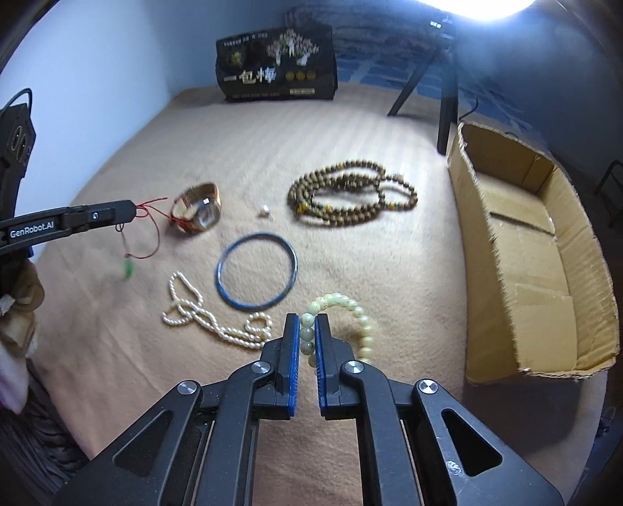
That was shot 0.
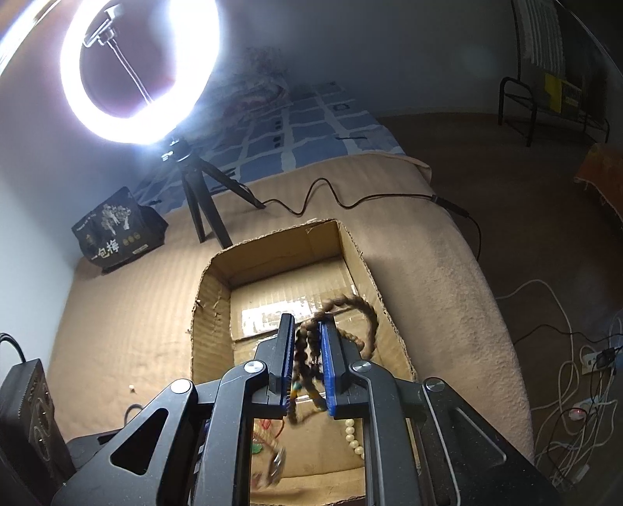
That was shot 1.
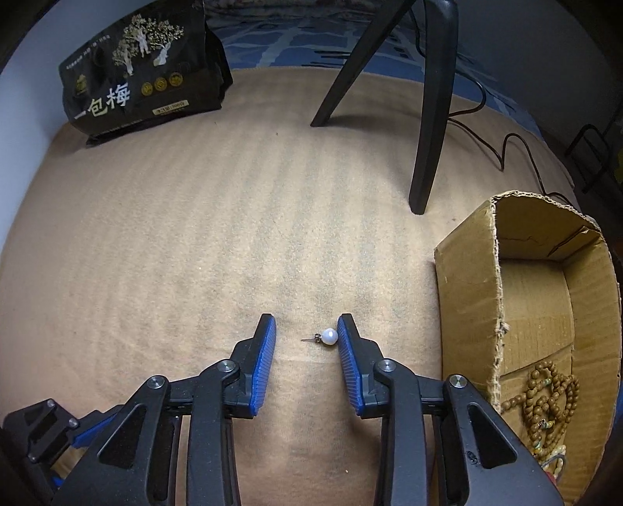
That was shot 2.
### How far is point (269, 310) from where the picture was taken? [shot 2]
124 mm.

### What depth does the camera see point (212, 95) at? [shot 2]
191 mm.

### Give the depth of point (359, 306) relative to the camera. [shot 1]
120 mm.

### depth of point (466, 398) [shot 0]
118 mm.

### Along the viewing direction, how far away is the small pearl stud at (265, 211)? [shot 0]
219 mm.

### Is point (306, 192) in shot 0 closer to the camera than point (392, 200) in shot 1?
Yes.

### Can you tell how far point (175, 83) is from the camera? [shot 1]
173 mm.

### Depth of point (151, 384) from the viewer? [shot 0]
143 mm.

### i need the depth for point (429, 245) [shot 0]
186 mm.

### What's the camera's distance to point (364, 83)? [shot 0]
440 mm.

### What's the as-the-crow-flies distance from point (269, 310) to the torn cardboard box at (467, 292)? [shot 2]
98 mm.

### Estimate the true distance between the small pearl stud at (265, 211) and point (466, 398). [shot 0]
230 mm.

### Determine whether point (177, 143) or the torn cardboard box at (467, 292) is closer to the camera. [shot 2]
The torn cardboard box at (467, 292).

